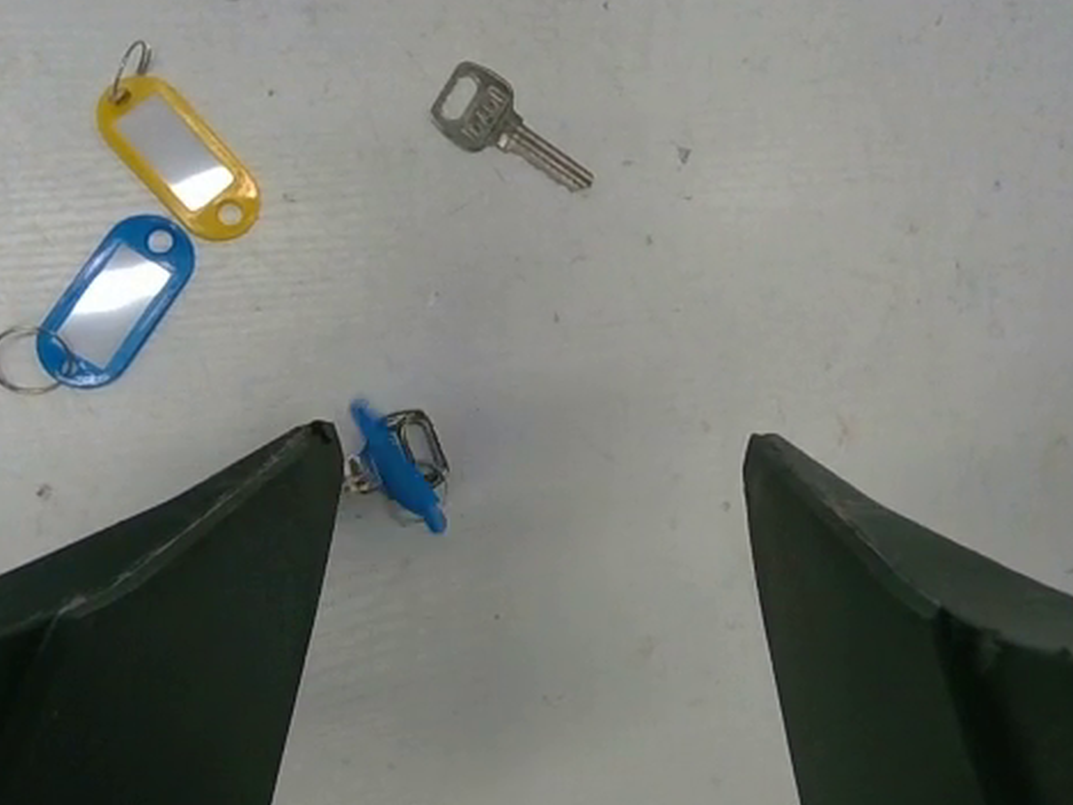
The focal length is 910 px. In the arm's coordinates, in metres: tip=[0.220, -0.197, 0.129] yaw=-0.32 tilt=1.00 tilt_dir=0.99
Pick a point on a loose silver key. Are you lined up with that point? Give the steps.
Loose silver key: pixel (507, 129)
Where the gripper would land, going straight down: (400, 427)
Offset right in the image ≈ 0.029 m
Offset up in the image ≈ 0.088 m
Image right, in the arm's axes = (cos(yaw), sin(yaw)) = (cos(-0.32), sin(-0.32)) = (0.949, -0.315)
Image up, in the arm's axes = (-sin(yaw), cos(yaw)) = (0.315, 0.949)
Move = offset right × image right + offset up × image up = 0.029 × (0.949, -0.315) + 0.088 × (0.315, 0.949) = (0.055, 0.074) m
New position = tip + move = (0.220, -0.197) + (0.055, 0.074) = (0.275, -0.123) m
Length of the move = √(0.055² + 0.074²) = 0.092 m
Lined up (within 0.02 m)? 0.092 ≥ 0.02, so no
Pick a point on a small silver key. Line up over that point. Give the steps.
Small silver key: pixel (439, 443)
Where the gripper would land, going straight down: (400, 427)
Offset right in the image ≈ 0.011 m
Offset up in the image ≈ -0.005 m
Image right, in the arm's axes = (cos(yaw), sin(yaw)) = (cos(-0.32), sin(-0.32)) = (0.949, -0.315)
Image up, in the arm's axes = (-sin(yaw), cos(yaw)) = (0.315, 0.949)
Move = offset right × image right + offset up × image up = 0.011 × (0.949, -0.315) + (-0.005) × (0.315, 0.949) = (0.009, -0.008) m
New position = tip + move = (0.220, -0.197) + (0.009, -0.008) = (0.229, -0.205) m
Length of the move = √(0.009² + (-0.008)²) = 0.012 m
Already lined up (within 0.02 m)? 0.012 < 0.02, so yes
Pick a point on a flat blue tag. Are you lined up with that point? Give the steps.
Flat blue tag: pixel (115, 301)
Where the gripper would land, going straight down: (400, 427)
Offset right in the image ≈ -0.075 m
Offset up in the image ≈ 0.032 m
Image right, in the arm's axes = (cos(yaw), sin(yaw)) = (cos(-0.32), sin(-0.32)) = (0.949, -0.315)
Image up, in the arm's axes = (-sin(yaw), cos(yaw)) = (0.315, 0.949)
Move = offset right × image right + offset up × image up = -0.075 × (0.949, -0.315) + 0.032 × (0.315, 0.949) = (-0.061, 0.054) m
New position = tip + move = (0.220, -0.197) + (-0.061, 0.054) = (0.159, -0.143) m
Length of the move = √((-0.061)² + 0.054²) = 0.081 m
Lined up (within 0.02 m)? 0.081 ≥ 0.02, so no
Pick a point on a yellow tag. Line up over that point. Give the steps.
Yellow tag: pixel (177, 159)
Where the gripper would land, going straight down: (400, 427)
Offset right in the image ≈ -0.061 m
Offset up in the image ≈ 0.070 m
Image right, in the arm's axes = (cos(yaw), sin(yaw)) = (cos(-0.32), sin(-0.32)) = (0.949, -0.315)
Image up, in the arm's axes = (-sin(yaw), cos(yaw)) = (0.315, 0.949)
Move = offset right × image right + offset up × image up = -0.061 × (0.949, -0.315) + 0.070 × (0.315, 0.949) = (-0.036, 0.086) m
New position = tip + move = (0.220, -0.197) + (-0.036, 0.086) = (0.184, -0.111) m
Length of the move = √((-0.036)² + 0.086²) = 0.093 m
Already lined up (within 0.02 m)? 0.093 ≥ 0.02, so no
